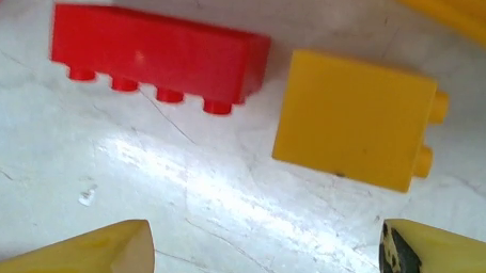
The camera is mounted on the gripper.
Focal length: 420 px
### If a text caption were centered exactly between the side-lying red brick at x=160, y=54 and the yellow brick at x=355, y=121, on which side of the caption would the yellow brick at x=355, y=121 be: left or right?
Right.

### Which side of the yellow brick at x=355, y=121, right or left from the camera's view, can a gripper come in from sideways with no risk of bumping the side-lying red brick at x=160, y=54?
Right.

